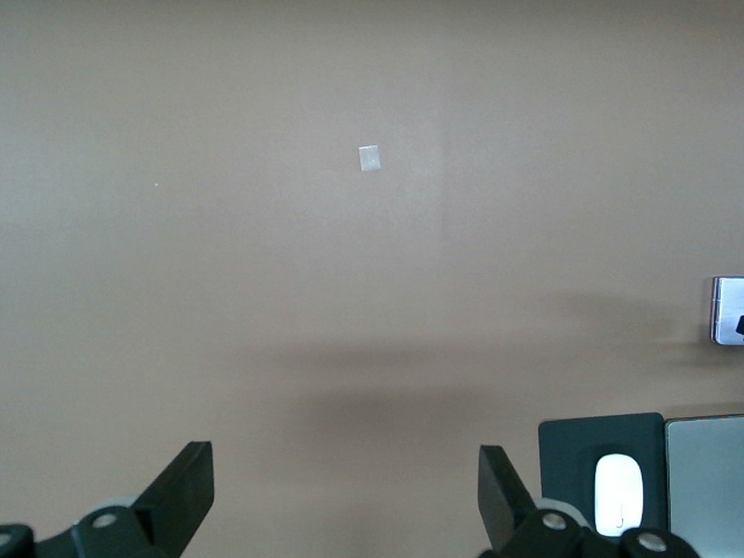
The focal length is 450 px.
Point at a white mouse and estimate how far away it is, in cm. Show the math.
Position in the image: (619, 491)
Opposite edges: (594, 495), (643, 495)
Size in the image = 643 - 594 = 49 px
Real size ≈ 6.1 cm
Depth = focal length * real size / size in the image = 450 * 6.1 / 49 = 56.0 cm
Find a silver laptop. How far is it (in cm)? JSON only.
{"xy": [707, 477], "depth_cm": 57.5}
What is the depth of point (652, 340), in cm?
57.2
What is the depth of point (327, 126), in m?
0.564
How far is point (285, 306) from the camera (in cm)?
58.9
